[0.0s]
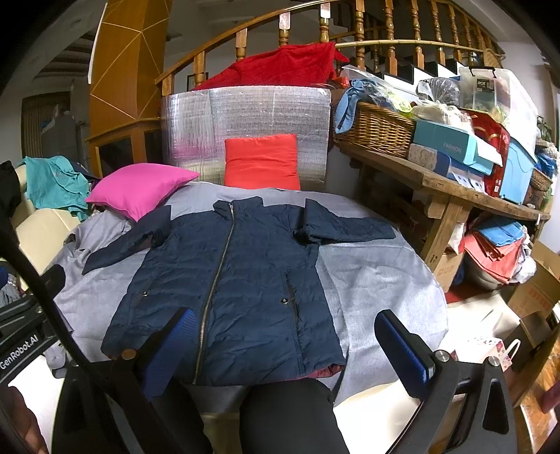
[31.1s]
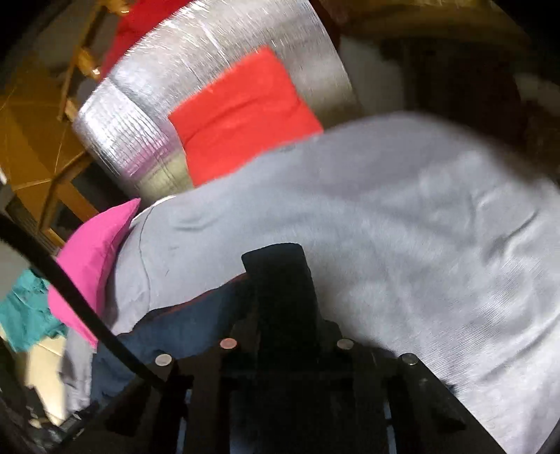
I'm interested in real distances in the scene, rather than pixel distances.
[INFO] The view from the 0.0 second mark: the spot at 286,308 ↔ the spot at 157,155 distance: 1217 mm
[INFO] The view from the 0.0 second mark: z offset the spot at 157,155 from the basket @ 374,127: 307 mm
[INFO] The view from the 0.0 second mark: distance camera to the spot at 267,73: 922 mm
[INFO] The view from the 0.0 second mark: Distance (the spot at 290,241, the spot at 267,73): 1029 mm
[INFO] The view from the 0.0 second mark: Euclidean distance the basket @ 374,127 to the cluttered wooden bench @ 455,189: 432 mm
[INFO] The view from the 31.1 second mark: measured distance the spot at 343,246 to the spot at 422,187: 132 mm
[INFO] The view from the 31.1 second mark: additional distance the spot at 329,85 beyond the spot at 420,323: 420 mm
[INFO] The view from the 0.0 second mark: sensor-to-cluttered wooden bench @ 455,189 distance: 511 mm
